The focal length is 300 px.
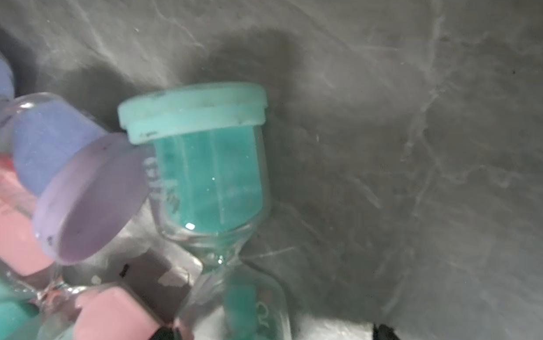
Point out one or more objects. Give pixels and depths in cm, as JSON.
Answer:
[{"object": "teal hourglass", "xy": [218, 174], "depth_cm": 9.0}, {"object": "table", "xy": [469, 100], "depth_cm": 10.7}]

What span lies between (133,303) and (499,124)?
0.147 m

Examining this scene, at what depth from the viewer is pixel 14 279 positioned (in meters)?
0.102

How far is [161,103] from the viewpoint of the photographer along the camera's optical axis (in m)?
0.077

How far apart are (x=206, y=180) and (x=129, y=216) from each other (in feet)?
0.118

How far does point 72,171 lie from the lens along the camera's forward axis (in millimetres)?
82

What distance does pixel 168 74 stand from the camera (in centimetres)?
11.4

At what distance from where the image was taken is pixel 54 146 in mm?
95

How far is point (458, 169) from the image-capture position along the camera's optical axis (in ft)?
0.360

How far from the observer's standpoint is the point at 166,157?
8.6cm

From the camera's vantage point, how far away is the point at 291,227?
0.384ft

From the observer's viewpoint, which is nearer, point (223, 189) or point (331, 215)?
point (223, 189)

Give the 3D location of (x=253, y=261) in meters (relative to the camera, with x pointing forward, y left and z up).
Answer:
(0.120, 0.007, -0.035)

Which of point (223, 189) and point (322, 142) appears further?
point (322, 142)

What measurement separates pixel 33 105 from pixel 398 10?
13.0 cm

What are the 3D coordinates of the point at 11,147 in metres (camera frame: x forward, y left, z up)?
(0.097, 0.088, 0.007)

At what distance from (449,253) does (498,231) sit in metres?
0.018
